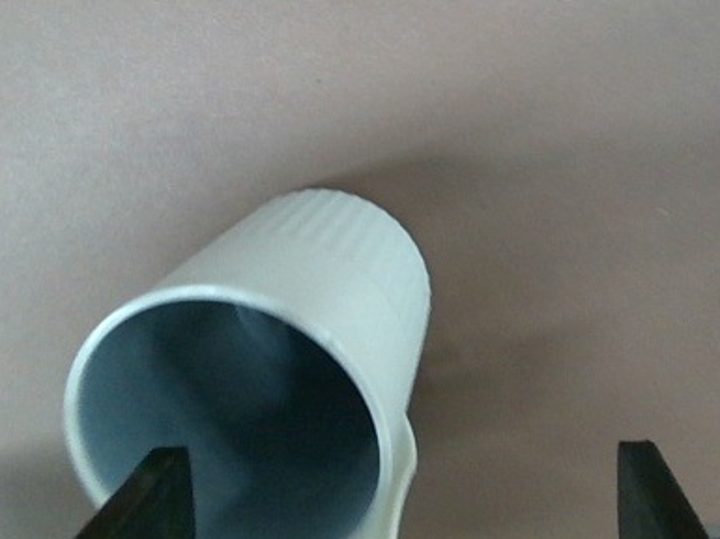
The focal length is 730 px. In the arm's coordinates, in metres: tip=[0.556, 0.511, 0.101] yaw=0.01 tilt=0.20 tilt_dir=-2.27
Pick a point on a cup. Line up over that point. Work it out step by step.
Cup: at (264, 386)
Going straight down, the gripper lands at: (409, 455)
Offset right in the image ≈ -0.060 m
Offset up in the image ≈ -0.021 m (as if seen from straight overhead; perspective puts the point's pixel above the landing spot)
Image right, in the arm's axes = (cos(yaw), sin(yaw)) = (cos(0.01), sin(0.01)) = (1.000, 0.010)
Image up, in the arm's axes = (-sin(yaw), cos(yaw)) = (-0.010, 1.000)
Move = offset right · image right + offset up · image up = -0.060 · (1.000, 0.010) + (-0.021) · (-0.010, 1.000) = (-0.060, -0.022) m
Goal = tip + move = (0.556, 0.511) + (-0.060, -0.022) = (0.496, 0.489) m
Distance to move = √((-0.060)² + (-0.022)²) = 0.064 m
Lined up already (within 0.02 m)? 0.064 ≥ 0.02, so no
